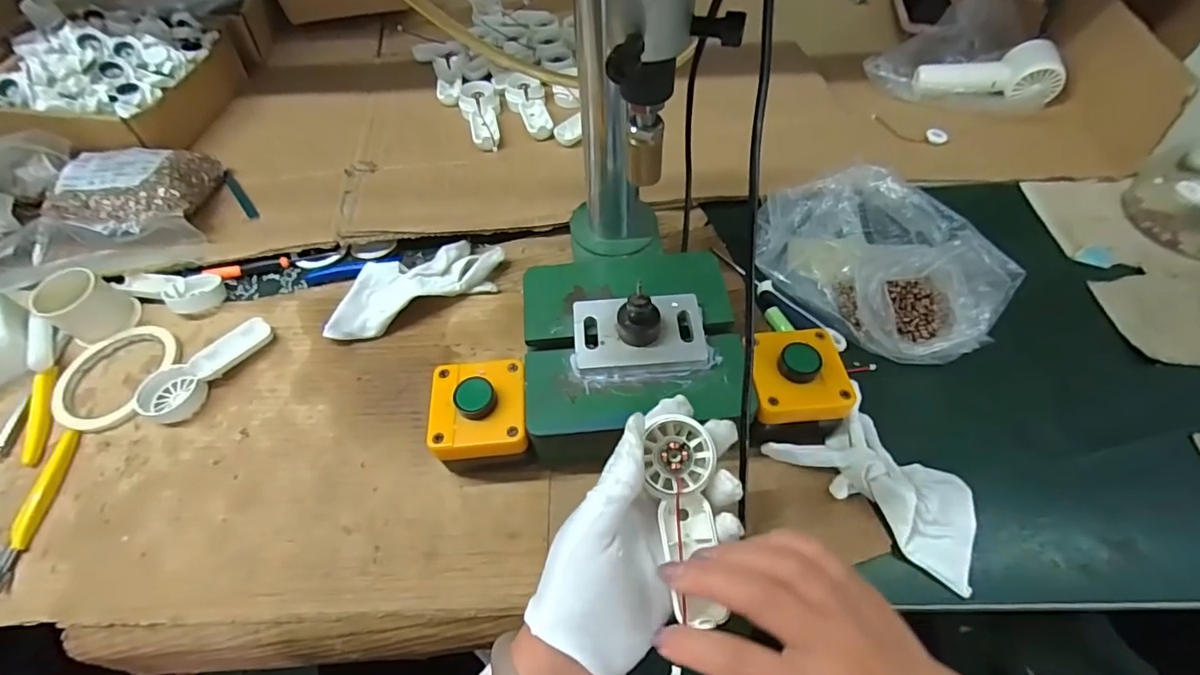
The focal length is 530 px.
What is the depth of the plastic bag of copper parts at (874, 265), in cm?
46.6
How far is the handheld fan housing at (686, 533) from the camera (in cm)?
29.8
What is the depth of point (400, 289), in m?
0.472
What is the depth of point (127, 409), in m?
0.452
